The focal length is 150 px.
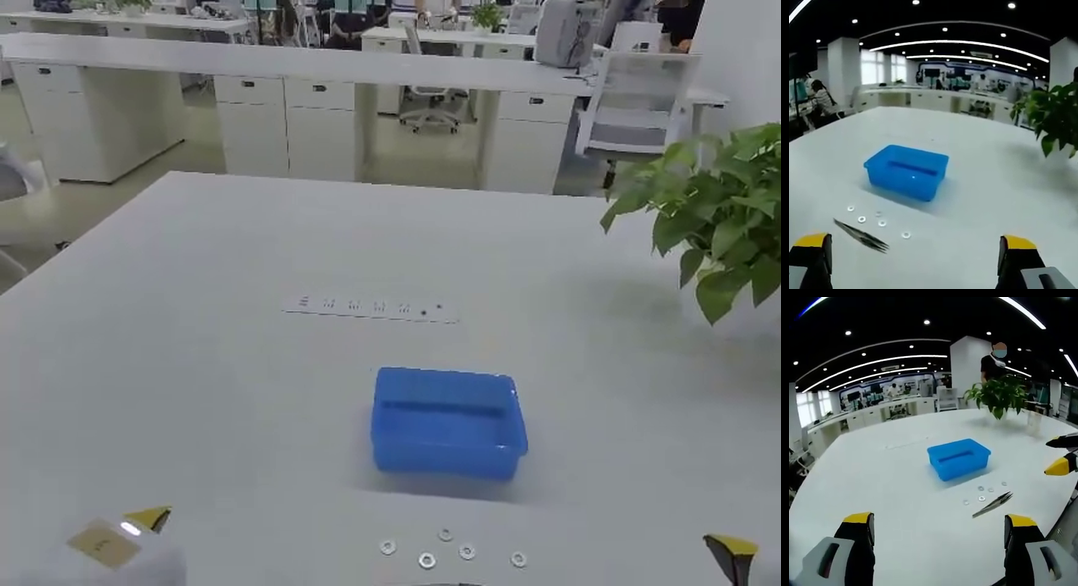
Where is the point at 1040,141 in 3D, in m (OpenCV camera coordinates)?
(0.627, -0.035, 0.739)

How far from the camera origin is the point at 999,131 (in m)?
0.787

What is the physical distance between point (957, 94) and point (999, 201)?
2.679 metres

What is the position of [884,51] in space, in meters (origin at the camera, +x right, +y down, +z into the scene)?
(-1.691, -3.555, 4.828)

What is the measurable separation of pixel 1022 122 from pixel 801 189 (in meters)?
2.706

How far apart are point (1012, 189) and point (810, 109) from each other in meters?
2.478

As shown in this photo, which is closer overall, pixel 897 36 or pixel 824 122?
pixel 824 122

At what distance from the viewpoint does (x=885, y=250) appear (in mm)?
186

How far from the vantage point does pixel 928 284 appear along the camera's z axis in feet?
0.465

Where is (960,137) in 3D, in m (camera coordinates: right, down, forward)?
(0.112, -0.030, 0.642)

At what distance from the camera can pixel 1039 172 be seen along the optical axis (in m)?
0.430

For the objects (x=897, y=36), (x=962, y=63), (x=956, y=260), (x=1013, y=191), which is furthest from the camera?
(x=962, y=63)

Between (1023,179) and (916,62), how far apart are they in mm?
5709

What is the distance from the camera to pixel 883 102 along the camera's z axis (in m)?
3.254

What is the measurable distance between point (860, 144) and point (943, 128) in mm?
383

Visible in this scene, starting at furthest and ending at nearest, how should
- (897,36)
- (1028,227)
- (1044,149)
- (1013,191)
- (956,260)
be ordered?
(897,36) → (1044,149) → (1013,191) → (1028,227) → (956,260)

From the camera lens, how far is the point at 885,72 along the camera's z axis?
5010 mm

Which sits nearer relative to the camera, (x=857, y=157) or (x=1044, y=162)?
(x=857, y=157)

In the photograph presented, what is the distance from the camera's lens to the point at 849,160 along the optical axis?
0.417 m

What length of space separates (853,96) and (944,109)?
1.549 meters

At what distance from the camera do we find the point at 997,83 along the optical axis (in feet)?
14.920

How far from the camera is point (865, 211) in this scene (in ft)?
0.827

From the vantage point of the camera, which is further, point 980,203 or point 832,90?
point 832,90
